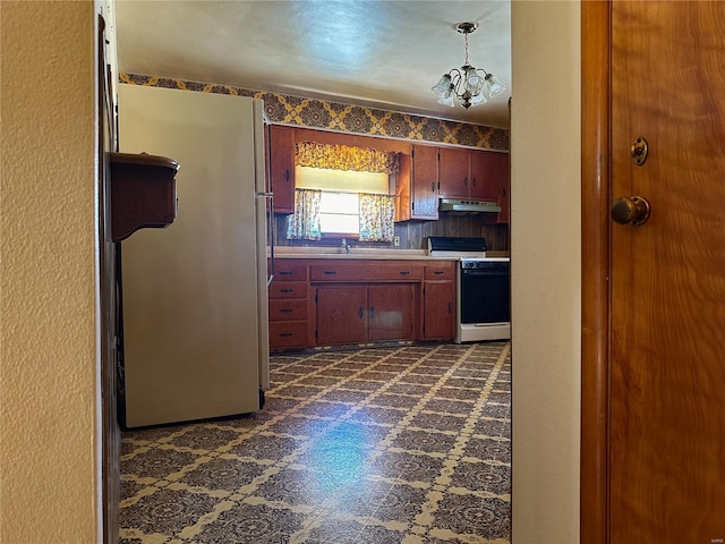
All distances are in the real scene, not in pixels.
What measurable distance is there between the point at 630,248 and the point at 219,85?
4207 millimetres

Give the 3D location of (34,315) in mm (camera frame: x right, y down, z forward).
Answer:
(-402, 53, 573)

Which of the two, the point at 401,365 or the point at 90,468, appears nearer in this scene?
the point at 90,468

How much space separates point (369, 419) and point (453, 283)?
8.56 ft

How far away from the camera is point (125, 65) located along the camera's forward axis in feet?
12.3

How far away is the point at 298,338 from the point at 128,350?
1975 mm

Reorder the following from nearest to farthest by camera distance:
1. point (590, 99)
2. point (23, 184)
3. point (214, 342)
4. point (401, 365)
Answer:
point (23, 184)
point (590, 99)
point (214, 342)
point (401, 365)

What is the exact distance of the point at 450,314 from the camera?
4.70 m

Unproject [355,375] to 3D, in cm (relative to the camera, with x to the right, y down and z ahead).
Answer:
(-5, 75, 336)

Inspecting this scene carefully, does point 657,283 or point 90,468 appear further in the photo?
point 657,283

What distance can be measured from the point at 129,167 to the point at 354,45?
8.60 ft

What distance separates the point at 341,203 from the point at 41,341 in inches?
175

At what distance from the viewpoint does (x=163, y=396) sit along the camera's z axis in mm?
2275

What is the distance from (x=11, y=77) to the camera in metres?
0.57

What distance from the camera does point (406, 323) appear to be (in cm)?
456

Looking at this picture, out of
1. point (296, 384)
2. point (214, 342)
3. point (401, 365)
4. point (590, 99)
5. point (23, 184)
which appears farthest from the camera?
point (401, 365)

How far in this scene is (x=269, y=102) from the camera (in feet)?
14.4

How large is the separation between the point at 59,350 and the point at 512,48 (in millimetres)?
1093

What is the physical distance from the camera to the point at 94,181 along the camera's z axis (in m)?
0.61

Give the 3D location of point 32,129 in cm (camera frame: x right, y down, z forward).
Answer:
(-41, -17, 57)

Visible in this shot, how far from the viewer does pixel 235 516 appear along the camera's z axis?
1.43m

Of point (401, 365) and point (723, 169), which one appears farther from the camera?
point (401, 365)

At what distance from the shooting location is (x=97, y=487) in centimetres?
62
